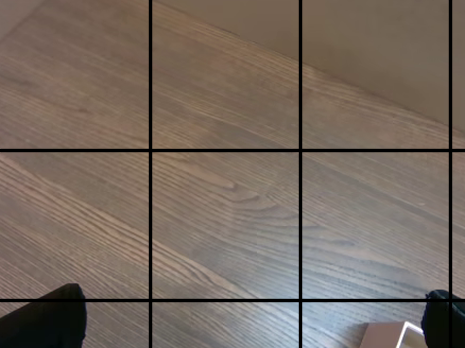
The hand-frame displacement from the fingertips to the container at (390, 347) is 13.4 cm right, 23.2 cm down and 16.6 cm forward.
